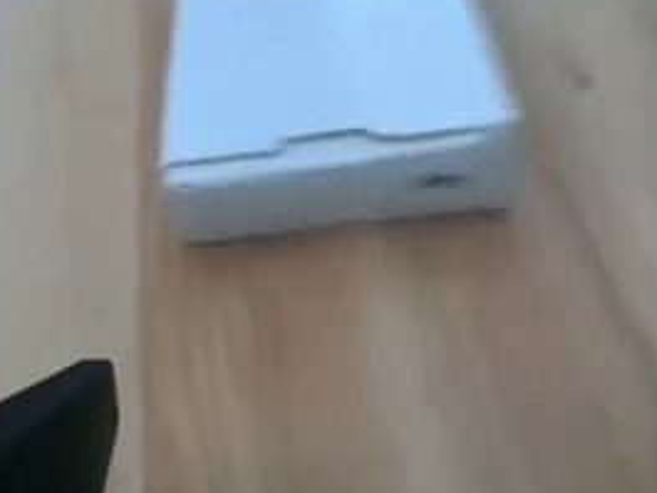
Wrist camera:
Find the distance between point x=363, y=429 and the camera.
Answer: 12.1 centimetres
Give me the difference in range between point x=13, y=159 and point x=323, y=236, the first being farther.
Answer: 2.5 centimetres
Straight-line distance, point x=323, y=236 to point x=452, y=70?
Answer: 3.8 centimetres
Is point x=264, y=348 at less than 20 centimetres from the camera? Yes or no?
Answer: Yes
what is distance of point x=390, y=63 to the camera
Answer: 15.2 centimetres
